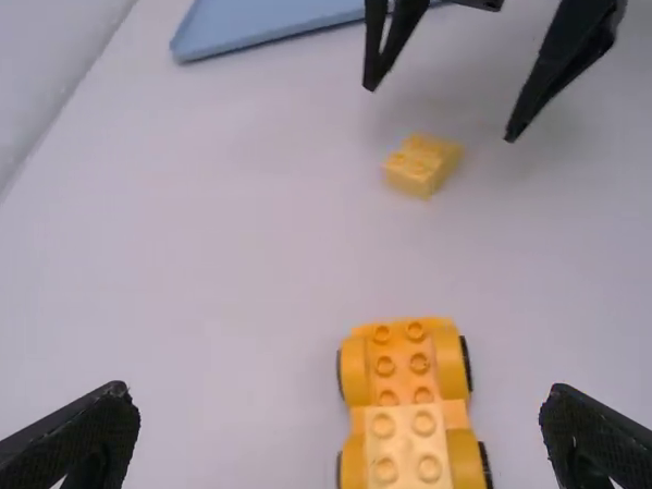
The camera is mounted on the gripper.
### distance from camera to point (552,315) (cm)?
It's roughly 21.3 cm from the lens.

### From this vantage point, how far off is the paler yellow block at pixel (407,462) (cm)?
Its depth is about 15.7 cm.

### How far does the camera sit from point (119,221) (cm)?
About 35.5 cm from the camera.

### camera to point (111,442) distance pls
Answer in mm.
I'd estimate 85 mm.

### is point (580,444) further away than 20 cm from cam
No.

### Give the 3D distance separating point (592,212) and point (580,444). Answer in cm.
It's about 20.3 cm.

